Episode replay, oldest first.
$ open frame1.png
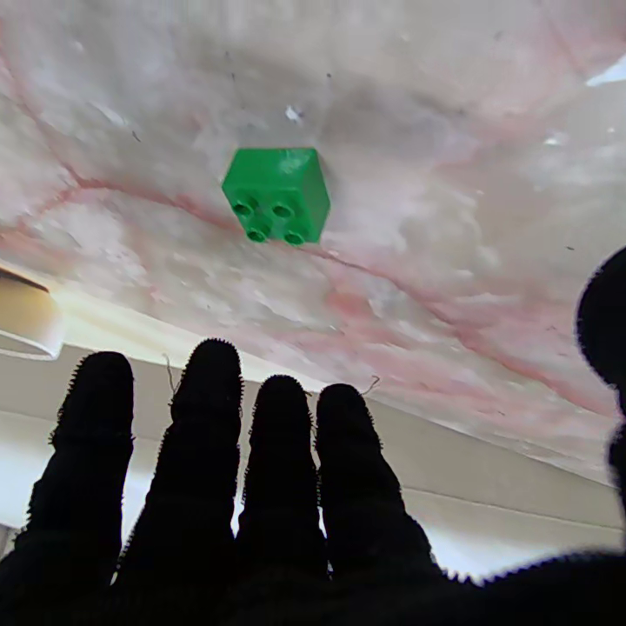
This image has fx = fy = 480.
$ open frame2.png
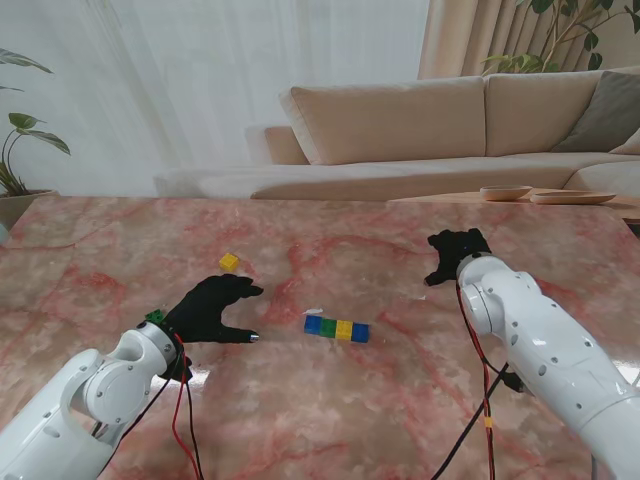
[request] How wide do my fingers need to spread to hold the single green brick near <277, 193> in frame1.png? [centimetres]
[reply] 4.0
